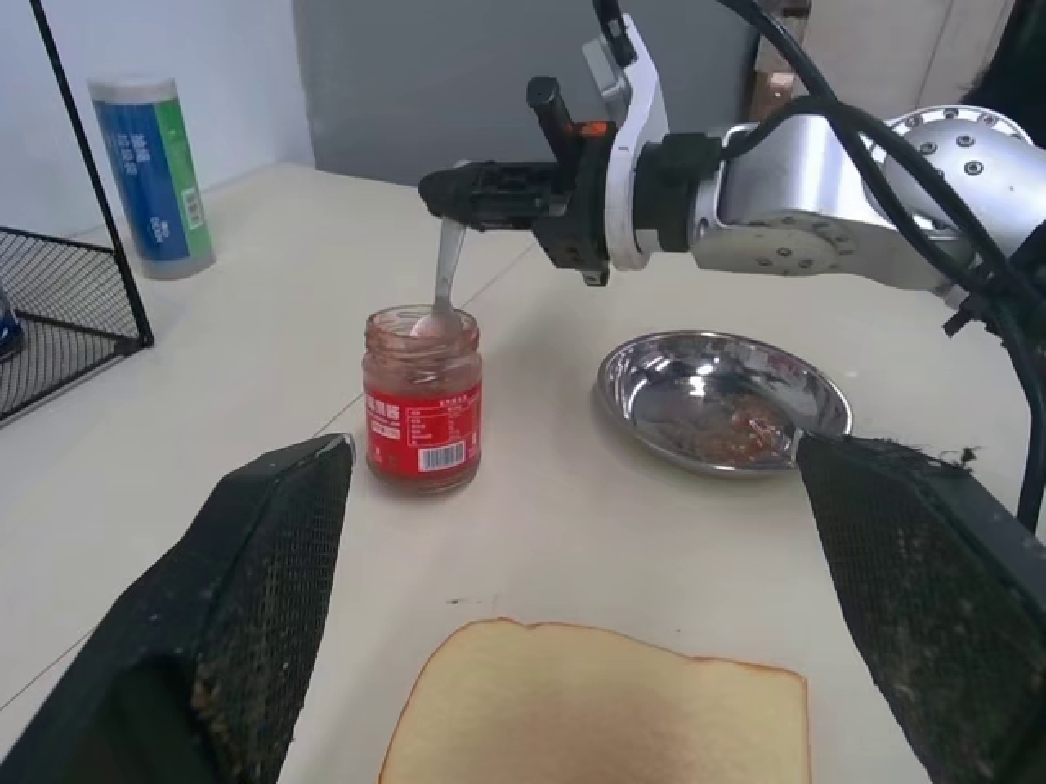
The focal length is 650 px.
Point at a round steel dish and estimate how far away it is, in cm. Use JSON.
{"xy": [713, 400], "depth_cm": 38.4}
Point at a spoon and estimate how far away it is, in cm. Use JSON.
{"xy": [442, 322], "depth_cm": 29.3}
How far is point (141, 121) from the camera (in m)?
0.451
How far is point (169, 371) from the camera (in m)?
0.403
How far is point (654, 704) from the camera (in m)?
0.219
